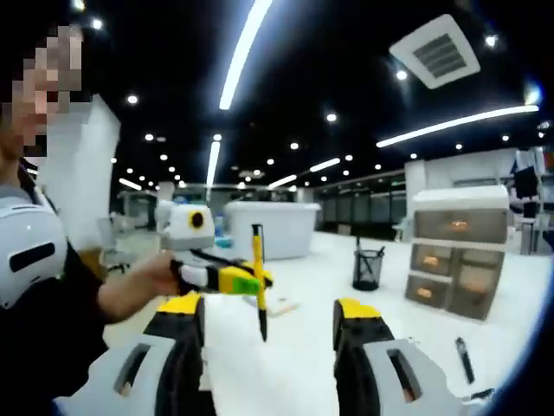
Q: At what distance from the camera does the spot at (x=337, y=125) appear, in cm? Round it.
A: 336 centimetres
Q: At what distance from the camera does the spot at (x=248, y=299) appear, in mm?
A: 372 millimetres
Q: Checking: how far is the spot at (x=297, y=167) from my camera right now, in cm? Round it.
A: 564 centimetres
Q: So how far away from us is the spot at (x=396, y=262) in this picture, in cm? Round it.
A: 61 centimetres
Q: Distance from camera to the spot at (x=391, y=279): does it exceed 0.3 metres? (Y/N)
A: Y
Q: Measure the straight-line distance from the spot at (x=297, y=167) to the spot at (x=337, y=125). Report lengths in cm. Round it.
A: 238 centimetres
